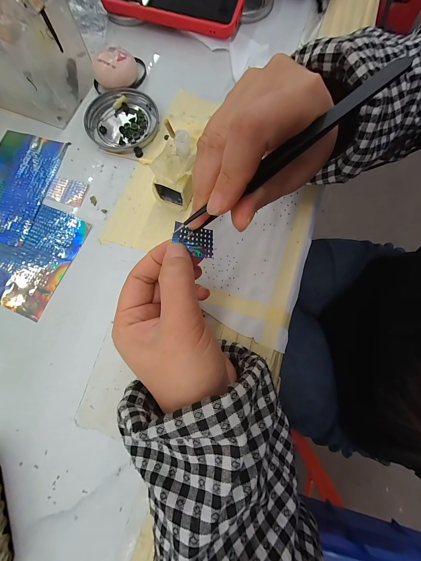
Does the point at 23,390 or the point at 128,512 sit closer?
the point at 128,512

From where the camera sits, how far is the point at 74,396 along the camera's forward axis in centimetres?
19.4

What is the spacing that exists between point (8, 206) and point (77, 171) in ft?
0.257

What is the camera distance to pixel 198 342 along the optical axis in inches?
4.68

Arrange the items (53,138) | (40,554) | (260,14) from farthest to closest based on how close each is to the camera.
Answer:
(260,14)
(53,138)
(40,554)

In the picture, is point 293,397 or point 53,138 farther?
point 293,397

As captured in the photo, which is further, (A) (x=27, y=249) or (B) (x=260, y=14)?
(B) (x=260, y=14)

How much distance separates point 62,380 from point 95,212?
6.45 inches

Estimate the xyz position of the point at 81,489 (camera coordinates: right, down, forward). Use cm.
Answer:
(-10.4, 16.9, 17.9)

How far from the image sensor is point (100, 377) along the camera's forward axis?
197 mm

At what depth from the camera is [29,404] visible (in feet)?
0.638

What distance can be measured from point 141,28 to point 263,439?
44.6 cm

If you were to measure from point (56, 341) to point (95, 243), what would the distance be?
99 millimetres

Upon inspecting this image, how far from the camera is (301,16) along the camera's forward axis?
0.289m

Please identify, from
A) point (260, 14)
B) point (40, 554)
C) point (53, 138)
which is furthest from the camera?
point (260, 14)

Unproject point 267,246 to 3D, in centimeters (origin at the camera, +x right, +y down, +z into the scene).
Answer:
(5.7, -3.4, 21.8)

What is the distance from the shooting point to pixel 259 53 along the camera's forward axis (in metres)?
0.261

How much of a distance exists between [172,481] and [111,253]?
0.186 meters

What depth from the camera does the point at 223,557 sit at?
11.1 centimetres

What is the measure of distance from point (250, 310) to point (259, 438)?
0.103m

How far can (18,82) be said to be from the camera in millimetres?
207

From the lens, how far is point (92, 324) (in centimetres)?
20.6

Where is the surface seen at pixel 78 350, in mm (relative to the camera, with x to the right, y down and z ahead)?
(-121, 64, 202)
